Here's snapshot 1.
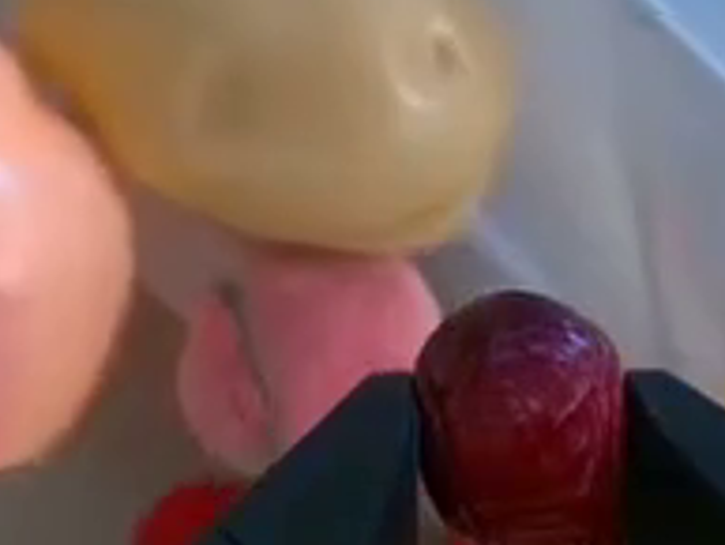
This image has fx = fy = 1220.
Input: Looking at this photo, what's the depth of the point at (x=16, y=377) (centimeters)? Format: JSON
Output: {"value_cm": 11.8}
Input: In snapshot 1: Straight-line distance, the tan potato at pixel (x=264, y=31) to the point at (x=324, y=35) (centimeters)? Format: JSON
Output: {"value_cm": 0.6}
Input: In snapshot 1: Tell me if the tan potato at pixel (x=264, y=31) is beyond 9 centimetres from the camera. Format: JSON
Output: {"value": true}
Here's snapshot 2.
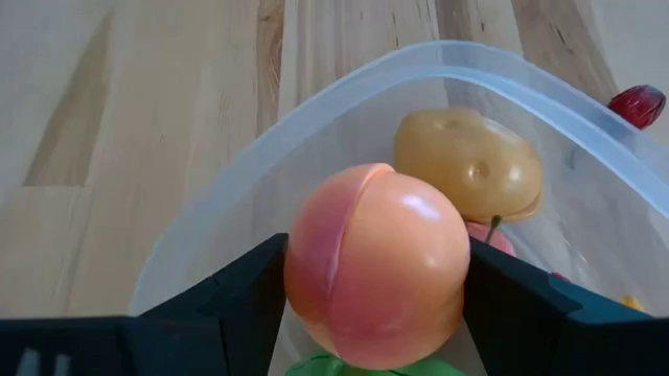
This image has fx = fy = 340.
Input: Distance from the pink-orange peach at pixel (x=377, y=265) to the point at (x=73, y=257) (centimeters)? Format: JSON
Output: {"value_cm": 14.9}
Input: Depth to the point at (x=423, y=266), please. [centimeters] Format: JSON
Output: {"value_cm": 7.7}
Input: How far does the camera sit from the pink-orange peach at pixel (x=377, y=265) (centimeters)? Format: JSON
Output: {"value_cm": 7.7}
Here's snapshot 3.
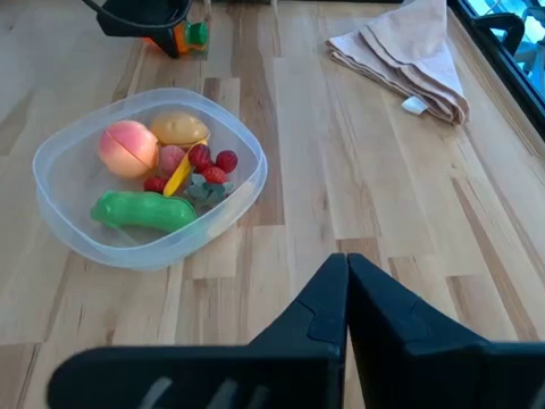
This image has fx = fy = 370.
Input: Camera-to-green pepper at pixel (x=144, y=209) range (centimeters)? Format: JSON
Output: {"value_cm": 30.9}
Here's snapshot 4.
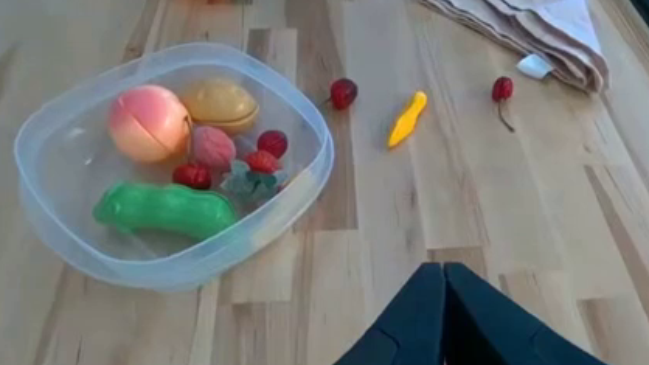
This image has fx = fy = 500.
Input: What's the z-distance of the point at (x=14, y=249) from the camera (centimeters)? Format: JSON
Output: {"value_cm": 33.8}
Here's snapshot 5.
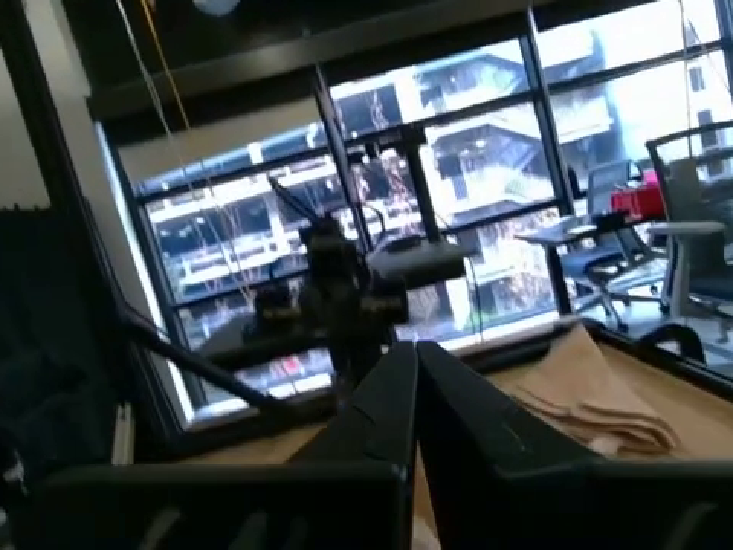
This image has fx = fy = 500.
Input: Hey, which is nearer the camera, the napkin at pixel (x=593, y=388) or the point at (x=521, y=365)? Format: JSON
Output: {"value": "napkin at pixel (x=593, y=388)"}
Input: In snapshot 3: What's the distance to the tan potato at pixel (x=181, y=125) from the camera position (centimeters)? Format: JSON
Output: {"value_cm": 35.7}
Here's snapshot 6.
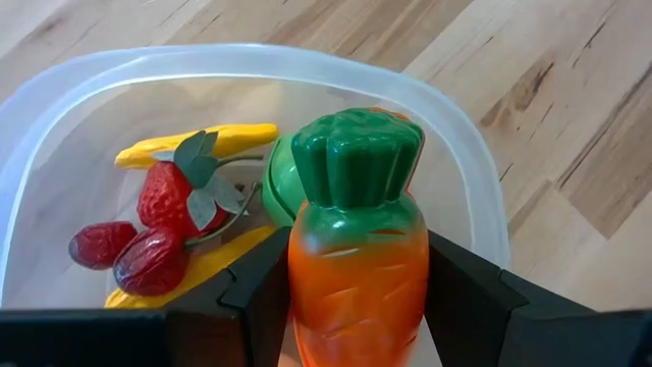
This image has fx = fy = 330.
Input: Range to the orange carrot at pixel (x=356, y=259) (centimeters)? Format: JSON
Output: {"value_cm": 7.5}
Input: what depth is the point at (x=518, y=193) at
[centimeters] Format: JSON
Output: {"value_cm": 15.7}
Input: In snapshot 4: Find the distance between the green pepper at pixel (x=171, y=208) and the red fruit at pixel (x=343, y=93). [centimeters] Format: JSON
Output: {"value_cm": 16.2}
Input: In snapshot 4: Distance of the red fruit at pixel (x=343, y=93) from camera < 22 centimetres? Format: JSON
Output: {"value": false}
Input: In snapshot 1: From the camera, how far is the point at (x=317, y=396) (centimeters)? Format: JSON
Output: {"value_cm": 13.0}
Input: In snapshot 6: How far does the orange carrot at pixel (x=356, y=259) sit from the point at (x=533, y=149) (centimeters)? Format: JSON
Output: {"value_cm": 12.9}
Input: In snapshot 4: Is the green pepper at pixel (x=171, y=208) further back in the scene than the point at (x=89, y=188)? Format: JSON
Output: {"value": false}
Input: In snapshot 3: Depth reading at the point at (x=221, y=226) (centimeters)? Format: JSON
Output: {"value_cm": 30.8}
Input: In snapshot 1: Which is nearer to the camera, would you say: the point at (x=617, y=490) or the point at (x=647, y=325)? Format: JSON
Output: {"value": "point at (x=617, y=490)"}
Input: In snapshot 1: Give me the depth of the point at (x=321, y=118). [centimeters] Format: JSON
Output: {"value_cm": 12.4}
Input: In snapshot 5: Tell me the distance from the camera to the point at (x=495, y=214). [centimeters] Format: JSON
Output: {"value_cm": 386.9}
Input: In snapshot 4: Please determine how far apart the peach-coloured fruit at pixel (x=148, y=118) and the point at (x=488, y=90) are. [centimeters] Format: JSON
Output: {"value_cm": 26.5}
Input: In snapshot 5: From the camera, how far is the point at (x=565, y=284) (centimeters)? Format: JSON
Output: {"value_cm": 310.4}
